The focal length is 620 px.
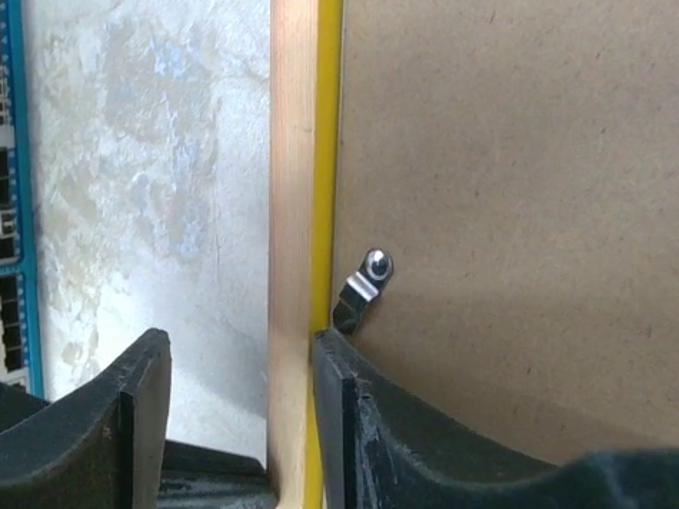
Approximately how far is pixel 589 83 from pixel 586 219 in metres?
0.022

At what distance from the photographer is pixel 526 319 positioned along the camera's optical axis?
4.75 inches

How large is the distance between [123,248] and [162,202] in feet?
0.123

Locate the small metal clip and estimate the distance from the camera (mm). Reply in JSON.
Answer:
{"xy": [360, 289], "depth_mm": 142}

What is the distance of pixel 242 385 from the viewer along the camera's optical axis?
0.669ft

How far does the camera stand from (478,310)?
4.99 inches

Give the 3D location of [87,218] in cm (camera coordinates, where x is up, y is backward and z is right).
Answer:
(1.6, -26.0, -11.0)

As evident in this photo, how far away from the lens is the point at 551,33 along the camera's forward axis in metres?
0.111

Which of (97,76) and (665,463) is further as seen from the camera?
(97,76)

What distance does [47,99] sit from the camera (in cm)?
26.7

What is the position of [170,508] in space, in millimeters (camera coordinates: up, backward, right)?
(-64, -149, -42)

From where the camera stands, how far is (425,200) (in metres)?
0.131

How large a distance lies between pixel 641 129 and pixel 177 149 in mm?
144

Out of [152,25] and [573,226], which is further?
[152,25]

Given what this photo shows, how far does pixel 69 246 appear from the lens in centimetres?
27.7

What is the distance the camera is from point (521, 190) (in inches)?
4.63

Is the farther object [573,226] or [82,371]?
[82,371]

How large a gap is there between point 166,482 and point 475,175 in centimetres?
10.1
